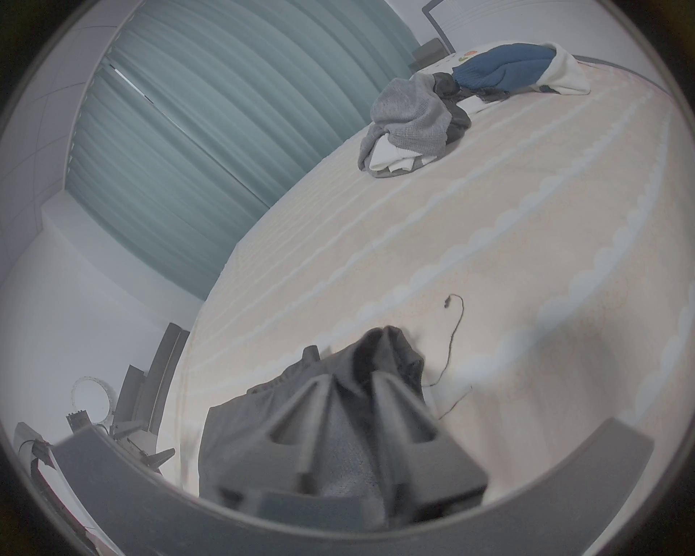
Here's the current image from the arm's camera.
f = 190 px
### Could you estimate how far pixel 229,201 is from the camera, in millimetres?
1329 mm

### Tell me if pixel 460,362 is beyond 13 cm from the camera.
No

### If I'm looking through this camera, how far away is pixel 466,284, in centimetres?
11.8 cm

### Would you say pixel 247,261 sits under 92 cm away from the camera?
Yes

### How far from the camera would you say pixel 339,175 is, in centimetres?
49.8 cm

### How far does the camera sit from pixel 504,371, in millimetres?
76 mm

